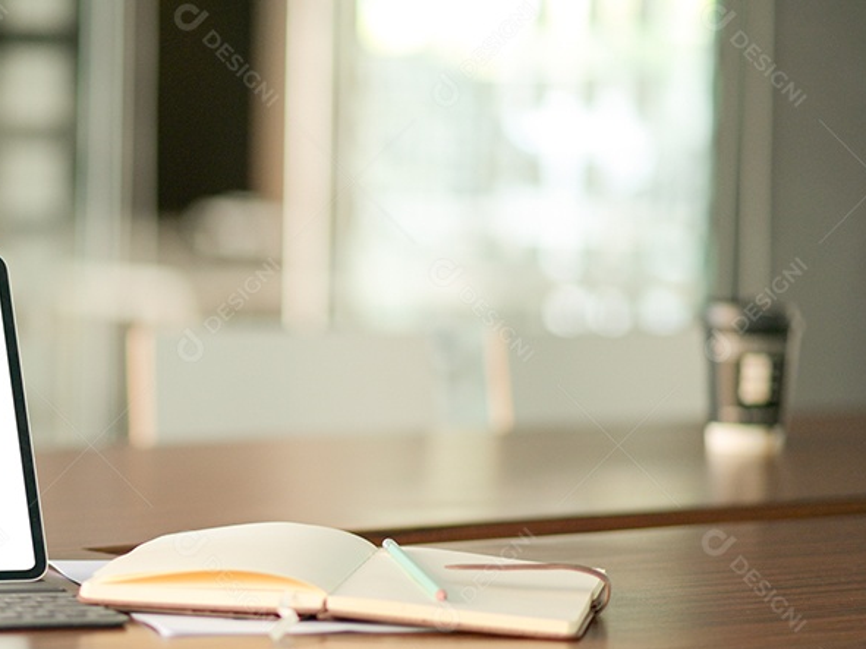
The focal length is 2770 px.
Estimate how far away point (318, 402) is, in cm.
278.2
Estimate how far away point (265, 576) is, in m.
1.47
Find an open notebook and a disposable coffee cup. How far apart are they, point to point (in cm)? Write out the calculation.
Open notebook: at (346, 579), depth ≈ 151.3 cm
Disposable coffee cup: at (749, 374), depth ≈ 244.3 cm
Gap in the image plane ≈ 46.2 cm
Depth gap = 244.3 − 151.3 = 93.0 cm
Total distance = √(gap in the image plane² + depth gap²) = √(46.2² + 93.0²) = 103.8 cm
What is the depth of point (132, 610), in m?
1.50
